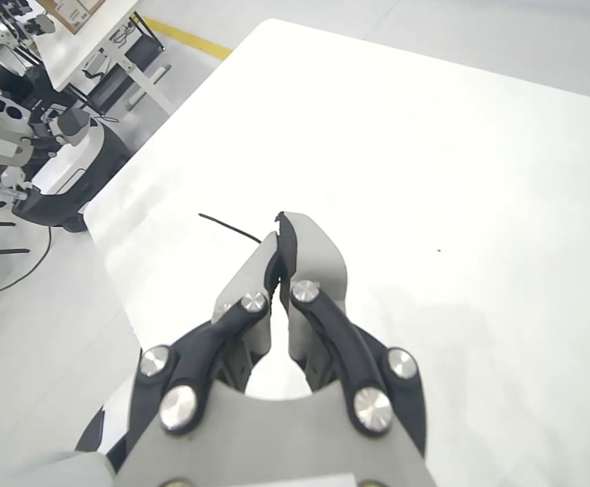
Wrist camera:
**Is the point at (155, 393) more distant from the camera than 30 millimeters? (Y/N)**
Y.

**Check the photo: how much farther is the point at (144, 82) than the point at (150, 272) (mm)? Reply in plain English.**
Measured from the camera, the point at (144, 82) sits behind the point at (150, 272) by 803 millimeters.

**Measured from the camera, is the point at (170, 99) farther than the point at (293, 162)? (Y/N)**
Y.

**What's the distance between the point at (44, 343) and the point at (155, 393) (mm)? Reply in plain English.**
The point at (44, 343) and the point at (155, 393) are 2045 millimeters apart.

**For this image, is the camera closer to the point at (484, 49) or not, when compared with the point at (44, 343)? (Y/N)**
Y.

